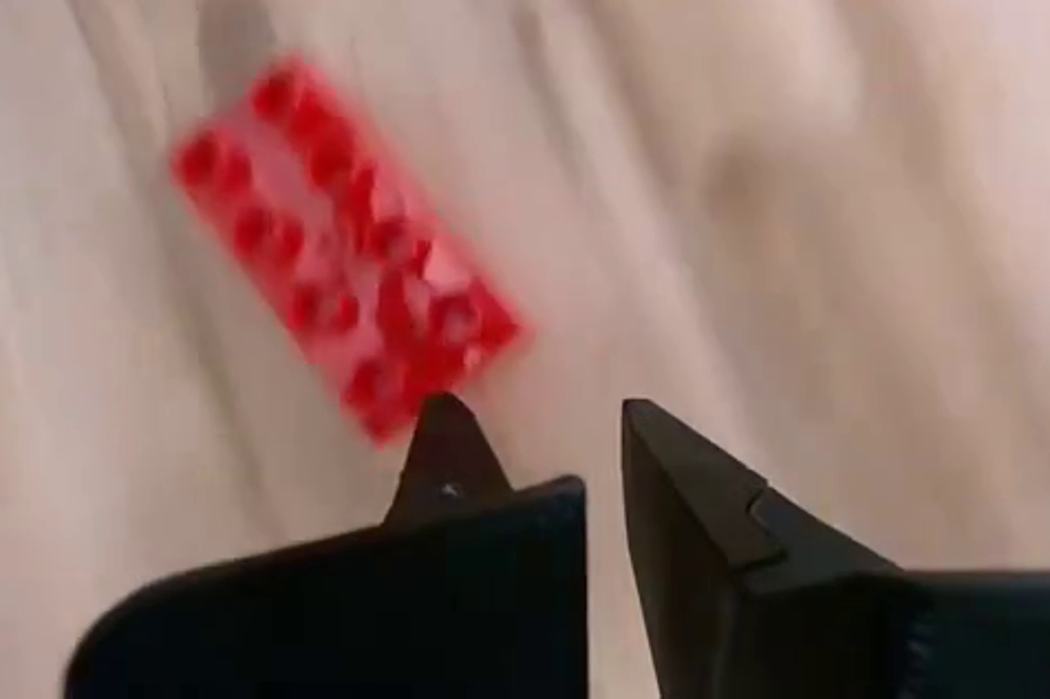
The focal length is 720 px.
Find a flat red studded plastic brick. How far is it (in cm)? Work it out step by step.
Pixel: (345, 248)
Edge pixels: (228, 111), (452, 386)
Size in pixels = sqrt((452 - 228)**2 + (386 - 111)**2) = 355 px
True size ~ 7.0 cm
Depth = focal length * true size / size in pixels = 720 * 7.0 / 355 = 14.2 cm
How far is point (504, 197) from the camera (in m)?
0.14
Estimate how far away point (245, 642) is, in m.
0.04
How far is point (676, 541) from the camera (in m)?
0.07
